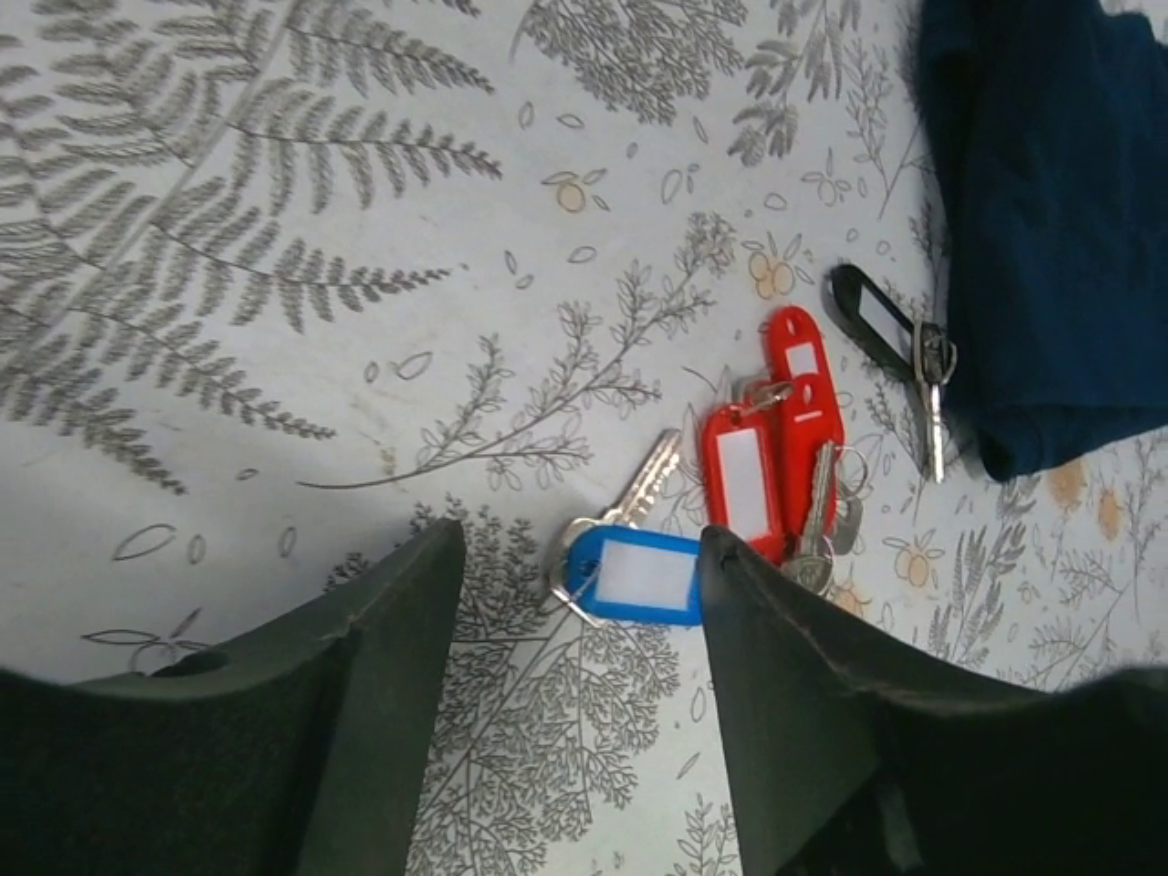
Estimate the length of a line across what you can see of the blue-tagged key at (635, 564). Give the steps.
Physical size ≈ 2.2 cm
Edges: (632, 620), (638, 530)
Apparent size = sqrt((638 - 632)^2 + (620 - 530)^2) = 90 px
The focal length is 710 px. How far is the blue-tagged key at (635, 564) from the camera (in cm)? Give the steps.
Distance = focal length * physical size / apparent size = 710 * 2.2 / 90 = 17.4 cm
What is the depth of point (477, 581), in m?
0.15
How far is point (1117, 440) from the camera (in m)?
0.29
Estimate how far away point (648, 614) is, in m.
0.17
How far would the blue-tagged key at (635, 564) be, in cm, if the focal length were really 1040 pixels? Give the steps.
Distance = focal length * physical size / apparent size = 1040 * 2.2 / 90 = 25.4 cm
